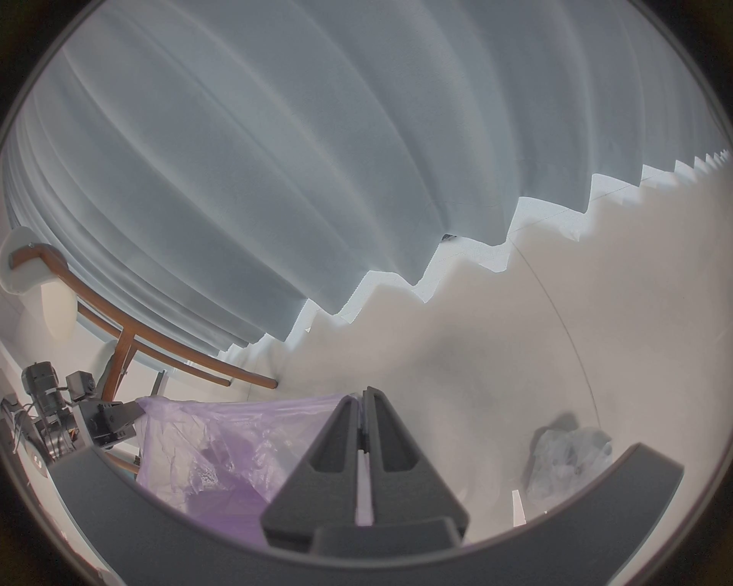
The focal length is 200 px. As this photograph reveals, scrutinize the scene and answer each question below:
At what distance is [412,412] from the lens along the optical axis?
276mm

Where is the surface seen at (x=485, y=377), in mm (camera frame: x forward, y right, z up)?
(247, 173, -122)

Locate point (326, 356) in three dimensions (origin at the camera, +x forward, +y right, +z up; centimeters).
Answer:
(44.9, -9.2, -14.8)

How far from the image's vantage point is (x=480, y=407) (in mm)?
227

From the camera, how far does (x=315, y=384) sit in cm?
42.4

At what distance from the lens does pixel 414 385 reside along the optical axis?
11.86 inches

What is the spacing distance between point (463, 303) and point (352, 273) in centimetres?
24.4

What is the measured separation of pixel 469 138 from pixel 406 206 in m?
0.13

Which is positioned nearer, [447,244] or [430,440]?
[430,440]

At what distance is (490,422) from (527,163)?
43.0 centimetres

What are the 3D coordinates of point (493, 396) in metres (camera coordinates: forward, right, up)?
(0.227, 0.177, -0.143)

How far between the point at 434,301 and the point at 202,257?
49.4 cm

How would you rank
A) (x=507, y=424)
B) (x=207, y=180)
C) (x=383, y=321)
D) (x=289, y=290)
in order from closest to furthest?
(x=507, y=424), (x=207, y=180), (x=383, y=321), (x=289, y=290)

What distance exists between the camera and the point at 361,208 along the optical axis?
0.838ft

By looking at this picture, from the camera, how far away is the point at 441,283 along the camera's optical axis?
379 mm

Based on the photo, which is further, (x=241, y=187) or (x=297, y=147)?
(x=241, y=187)

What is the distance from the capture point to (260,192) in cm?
28.4

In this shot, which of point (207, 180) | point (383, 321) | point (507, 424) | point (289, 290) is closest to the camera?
point (507, 424)

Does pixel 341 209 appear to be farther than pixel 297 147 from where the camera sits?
Yes

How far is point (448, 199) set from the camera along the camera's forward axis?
1.000ft

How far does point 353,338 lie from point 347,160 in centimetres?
33.9

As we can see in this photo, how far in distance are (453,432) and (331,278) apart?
35.8cm

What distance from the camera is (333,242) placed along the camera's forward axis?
1.293ft
